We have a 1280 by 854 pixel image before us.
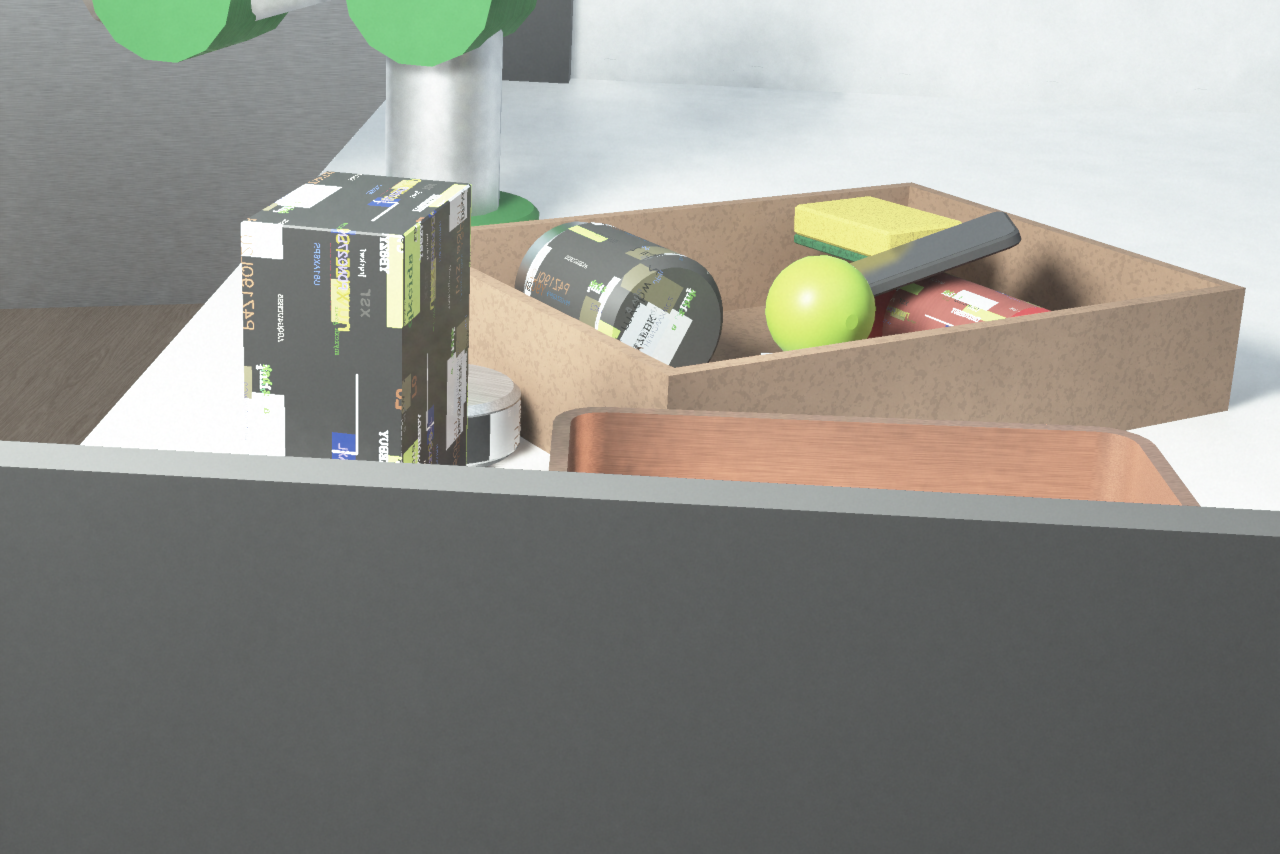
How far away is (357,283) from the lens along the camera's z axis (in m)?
0.78

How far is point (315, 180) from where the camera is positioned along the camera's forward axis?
2.800ft

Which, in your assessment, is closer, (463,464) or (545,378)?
(463,464)

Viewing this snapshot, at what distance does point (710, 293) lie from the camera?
1.16 metres

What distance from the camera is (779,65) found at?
220.0 centimetres

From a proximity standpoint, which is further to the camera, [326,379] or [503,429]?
[503,429]

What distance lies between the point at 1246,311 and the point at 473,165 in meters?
0.55

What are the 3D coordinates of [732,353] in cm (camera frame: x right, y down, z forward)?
(5.7, -4.5, 126.1)

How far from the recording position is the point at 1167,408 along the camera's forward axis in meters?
1.18

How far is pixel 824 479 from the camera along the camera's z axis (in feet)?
3.11

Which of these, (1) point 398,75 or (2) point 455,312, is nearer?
(2) point 455,312

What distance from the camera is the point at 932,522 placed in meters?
0.55

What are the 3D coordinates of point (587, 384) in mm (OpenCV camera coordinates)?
(-27, -22, 1039)

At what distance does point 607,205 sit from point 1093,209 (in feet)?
1.35

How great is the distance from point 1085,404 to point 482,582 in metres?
0.65

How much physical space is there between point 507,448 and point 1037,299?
16.56 inches

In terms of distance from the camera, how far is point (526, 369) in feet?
3.58

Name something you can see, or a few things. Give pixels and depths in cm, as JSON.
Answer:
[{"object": "sponge", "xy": [862, 226], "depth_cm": 127.2}]
